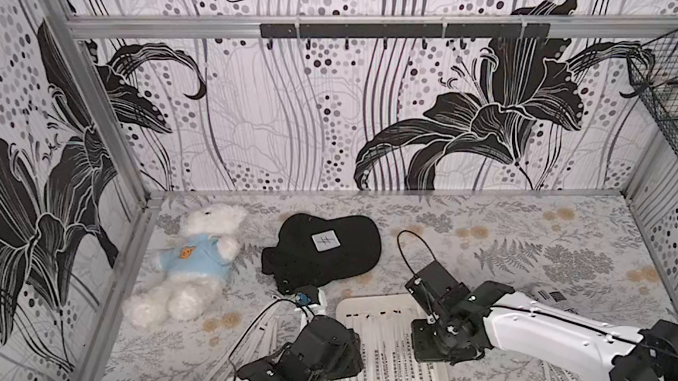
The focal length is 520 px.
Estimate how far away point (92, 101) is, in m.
1.043
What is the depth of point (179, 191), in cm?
126.8
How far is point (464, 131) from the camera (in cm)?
115.4
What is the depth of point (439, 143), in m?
1.185
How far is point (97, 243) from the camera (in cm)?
109.3
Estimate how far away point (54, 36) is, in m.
0.925
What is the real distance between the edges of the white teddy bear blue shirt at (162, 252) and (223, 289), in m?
0.171
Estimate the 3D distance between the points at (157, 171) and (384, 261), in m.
0.584
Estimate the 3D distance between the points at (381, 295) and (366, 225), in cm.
17.5
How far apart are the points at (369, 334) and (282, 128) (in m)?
0.492
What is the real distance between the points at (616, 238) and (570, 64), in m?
0.400
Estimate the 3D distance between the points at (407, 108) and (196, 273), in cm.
55.6
